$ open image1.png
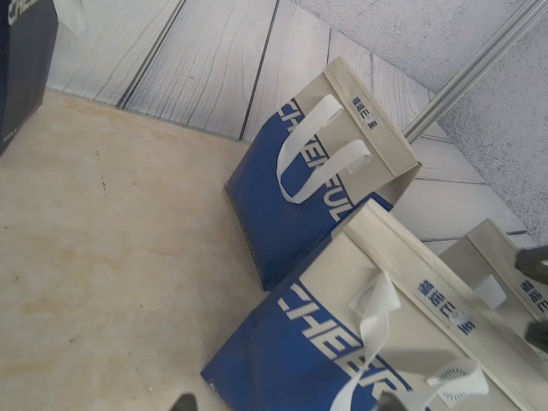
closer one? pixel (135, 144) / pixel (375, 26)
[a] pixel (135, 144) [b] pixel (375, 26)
a
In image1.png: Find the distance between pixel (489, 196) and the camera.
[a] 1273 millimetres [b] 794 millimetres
b
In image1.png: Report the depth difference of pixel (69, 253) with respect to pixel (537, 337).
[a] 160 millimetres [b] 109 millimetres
a
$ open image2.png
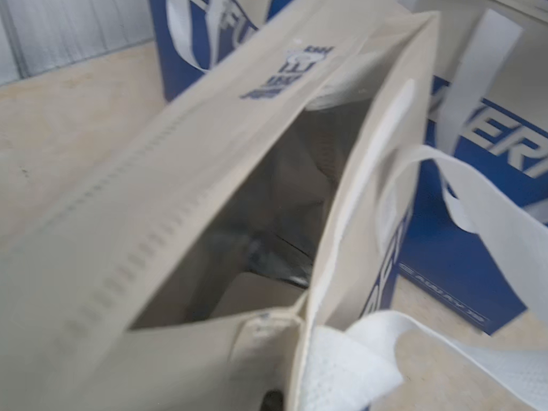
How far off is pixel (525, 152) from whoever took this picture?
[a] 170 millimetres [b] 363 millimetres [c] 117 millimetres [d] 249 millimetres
d
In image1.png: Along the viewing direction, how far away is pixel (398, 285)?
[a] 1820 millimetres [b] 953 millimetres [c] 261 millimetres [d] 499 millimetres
c
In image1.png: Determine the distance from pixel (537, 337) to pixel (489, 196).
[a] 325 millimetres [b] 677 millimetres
b
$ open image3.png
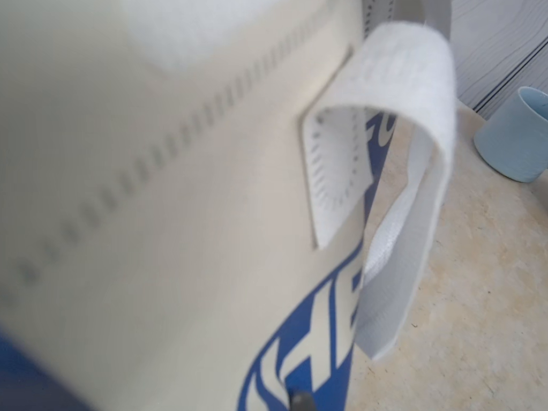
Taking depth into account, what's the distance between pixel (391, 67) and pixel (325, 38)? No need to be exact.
12 millimetres
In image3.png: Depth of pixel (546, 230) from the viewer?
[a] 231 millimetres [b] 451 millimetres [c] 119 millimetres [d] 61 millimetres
b
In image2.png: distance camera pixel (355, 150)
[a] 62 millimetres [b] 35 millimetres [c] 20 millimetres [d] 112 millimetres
d
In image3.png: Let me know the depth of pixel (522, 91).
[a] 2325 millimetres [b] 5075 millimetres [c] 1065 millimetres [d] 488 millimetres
d
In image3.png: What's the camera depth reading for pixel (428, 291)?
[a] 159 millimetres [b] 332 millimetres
b
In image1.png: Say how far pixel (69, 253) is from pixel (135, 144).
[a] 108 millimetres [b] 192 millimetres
b
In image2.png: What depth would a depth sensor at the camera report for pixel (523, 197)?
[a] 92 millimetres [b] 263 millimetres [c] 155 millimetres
b
